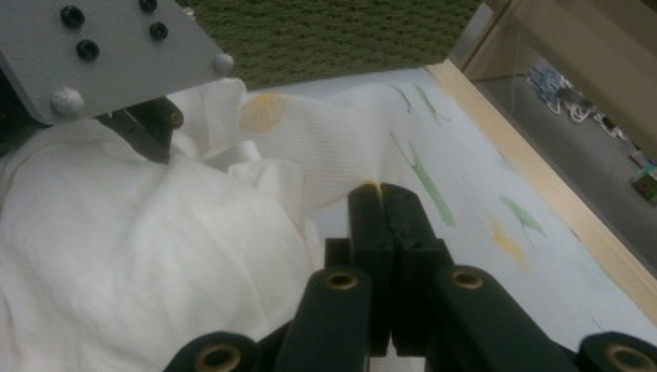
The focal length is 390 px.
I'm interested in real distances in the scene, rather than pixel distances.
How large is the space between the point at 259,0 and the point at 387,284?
0.274m

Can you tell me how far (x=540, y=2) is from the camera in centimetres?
142.7

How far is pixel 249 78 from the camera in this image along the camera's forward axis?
0.352 meters

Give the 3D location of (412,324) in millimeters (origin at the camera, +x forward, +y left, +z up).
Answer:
(79, -17, -28)

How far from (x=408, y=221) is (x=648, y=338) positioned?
37.3cm

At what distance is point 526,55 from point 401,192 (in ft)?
6.550

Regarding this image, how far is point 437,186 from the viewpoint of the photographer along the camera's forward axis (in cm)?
36.0

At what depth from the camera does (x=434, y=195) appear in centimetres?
35.2

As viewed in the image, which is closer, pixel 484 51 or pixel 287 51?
pixel 287 51

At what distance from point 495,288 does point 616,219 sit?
1875mm

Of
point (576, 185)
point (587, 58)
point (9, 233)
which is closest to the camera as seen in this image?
point (9, 233)

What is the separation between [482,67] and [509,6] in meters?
0.287

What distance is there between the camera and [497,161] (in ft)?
1.347

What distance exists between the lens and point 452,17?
0.428 metres

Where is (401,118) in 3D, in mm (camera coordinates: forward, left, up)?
(404, -76, 70)

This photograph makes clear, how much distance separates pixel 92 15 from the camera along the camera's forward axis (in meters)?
0.100

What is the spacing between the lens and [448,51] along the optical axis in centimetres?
48.1

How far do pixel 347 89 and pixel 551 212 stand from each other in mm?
243

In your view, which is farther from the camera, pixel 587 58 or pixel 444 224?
pixel 587 58

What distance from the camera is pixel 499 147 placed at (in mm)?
446

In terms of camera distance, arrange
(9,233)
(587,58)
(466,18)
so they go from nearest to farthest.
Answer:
(9,233) → (466,18) → (587,58)

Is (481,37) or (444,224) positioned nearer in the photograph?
(444,224)

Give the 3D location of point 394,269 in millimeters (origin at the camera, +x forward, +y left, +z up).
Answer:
(81, -14, -17)
